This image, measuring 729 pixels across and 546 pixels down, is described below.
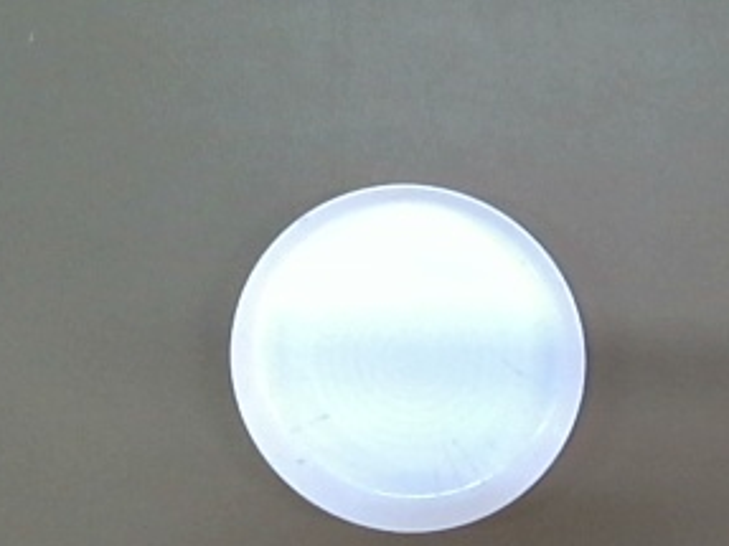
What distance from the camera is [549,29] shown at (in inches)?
19.98

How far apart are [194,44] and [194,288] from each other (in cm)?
12.3

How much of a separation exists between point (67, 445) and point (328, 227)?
191 mm

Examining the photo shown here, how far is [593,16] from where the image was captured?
0.504 meters

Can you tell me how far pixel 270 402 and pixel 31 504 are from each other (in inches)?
5.89

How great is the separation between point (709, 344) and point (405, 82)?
0.689 feet

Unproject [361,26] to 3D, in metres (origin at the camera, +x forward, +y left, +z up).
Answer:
(0.521, -0.001, 0.122)

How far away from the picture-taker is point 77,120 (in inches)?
21.50

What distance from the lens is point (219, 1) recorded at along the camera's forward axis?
1.740 feet

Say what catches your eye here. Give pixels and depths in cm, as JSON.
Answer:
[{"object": "pink plate", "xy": [407, 356], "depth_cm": 52.8}]

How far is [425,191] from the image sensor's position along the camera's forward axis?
50.9 centimetres

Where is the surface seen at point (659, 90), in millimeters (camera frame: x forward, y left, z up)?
(502, -151, 94)

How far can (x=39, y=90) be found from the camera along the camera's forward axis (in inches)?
21.56

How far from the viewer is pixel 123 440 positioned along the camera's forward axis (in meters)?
0.560

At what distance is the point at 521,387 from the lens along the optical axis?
518 millimetres

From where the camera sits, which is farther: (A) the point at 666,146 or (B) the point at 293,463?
(B) the point at 293,463
